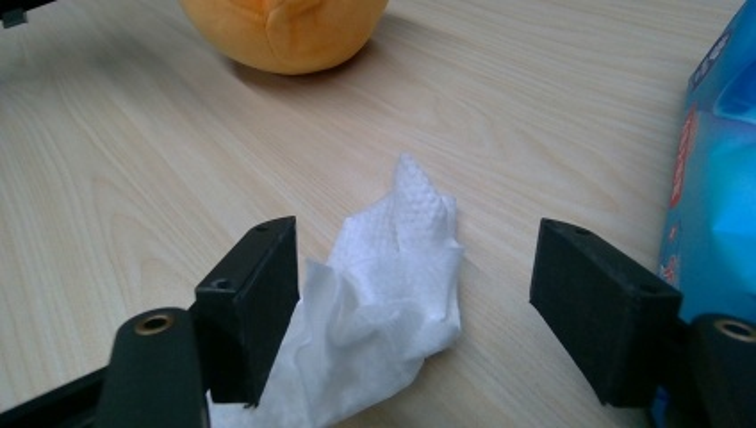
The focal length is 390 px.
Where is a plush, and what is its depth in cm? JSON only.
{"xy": [284, 36], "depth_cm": 22.7}
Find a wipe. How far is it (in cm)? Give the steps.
Location: (377, 312)
Edges: (305, 284), (412, 379)
Size in pixels = sqrt((412 - 305)^2 + (379 - 284)^2) = 143 px
Real size ≈ 4.6 cm
Distance from the camera = focal length * real size / size in pixels = 390 * 4.6 / 143 = 12.5 cm
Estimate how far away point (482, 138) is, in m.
0.211
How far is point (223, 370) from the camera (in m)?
0.069
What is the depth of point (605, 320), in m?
0.074
